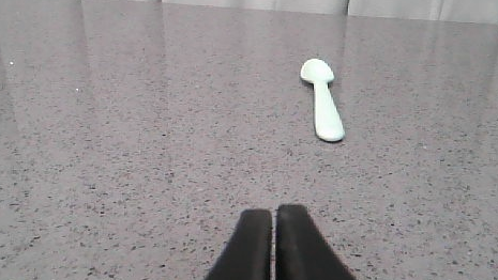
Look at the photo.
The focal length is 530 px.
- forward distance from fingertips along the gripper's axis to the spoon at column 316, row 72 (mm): 389
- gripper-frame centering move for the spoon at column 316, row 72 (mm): 52 to the right, 84 down
